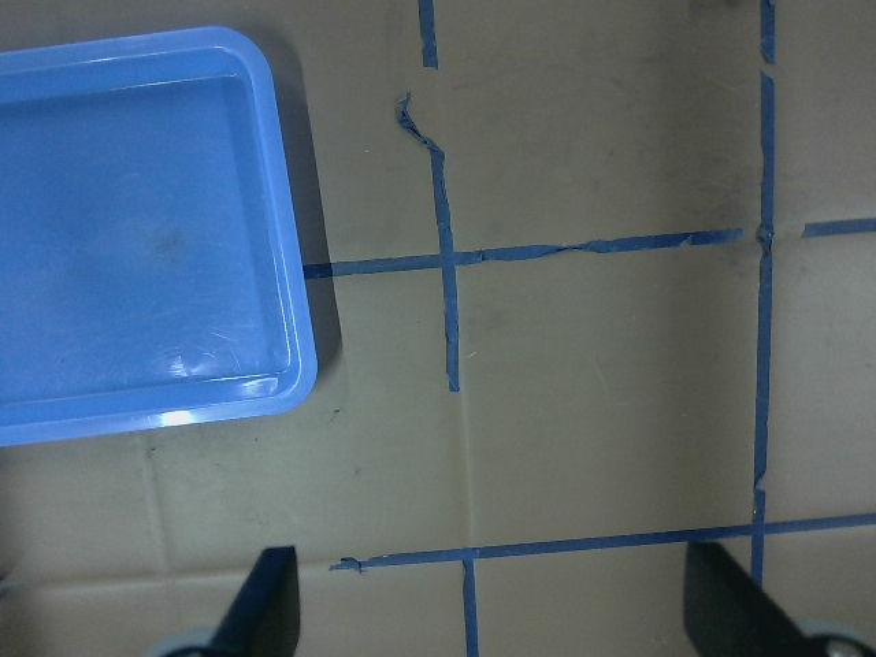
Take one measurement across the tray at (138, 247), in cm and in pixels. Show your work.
Real span: about 26.5 cm
Opposite edges: (115, 39), (161, 428)
Span in the image = sqrt((161 - 115)^2 + (428 - 39)^2) = 392 px
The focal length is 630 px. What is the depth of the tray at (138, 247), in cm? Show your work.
Distance from the camera = focal length * real span / span in the image = 630 * 26.5 / 392 = 42.6 cm
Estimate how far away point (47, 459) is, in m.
0.494
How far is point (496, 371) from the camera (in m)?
0.485
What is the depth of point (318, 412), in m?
0.489
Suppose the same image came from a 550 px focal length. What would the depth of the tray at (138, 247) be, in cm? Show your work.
Distance from the camera = focal length * real span / span in the image = 550 * 26.5 / 392 = 37.2 cm
